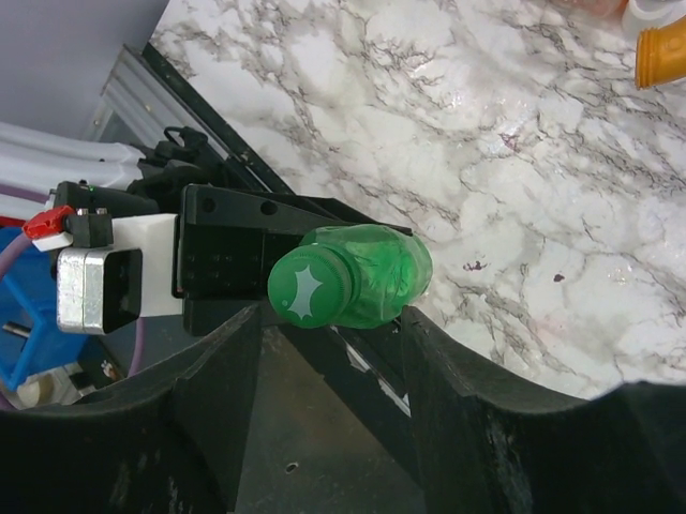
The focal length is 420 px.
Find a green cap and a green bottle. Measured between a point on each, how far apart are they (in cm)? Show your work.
Green cap: at (311, 281), depth ≈ 15.2 cm
Green bottle: at (351, 277), depth ≈ 16.3 cm
Offset across the image ≈ 1.4 cm
Depth offset = 16.3 − 15.2 = 1.1 cm
Distance = √(offset across the image² + depth offset²) = √(1.4² + 1.1²) = 1.8 cm
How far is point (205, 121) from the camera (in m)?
0.608
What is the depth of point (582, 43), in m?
0.397
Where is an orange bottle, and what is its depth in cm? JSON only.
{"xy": [660, 48], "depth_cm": 13.8}
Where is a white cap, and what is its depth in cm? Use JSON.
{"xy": [641, 16], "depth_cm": 33.9}
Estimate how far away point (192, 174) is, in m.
0.368
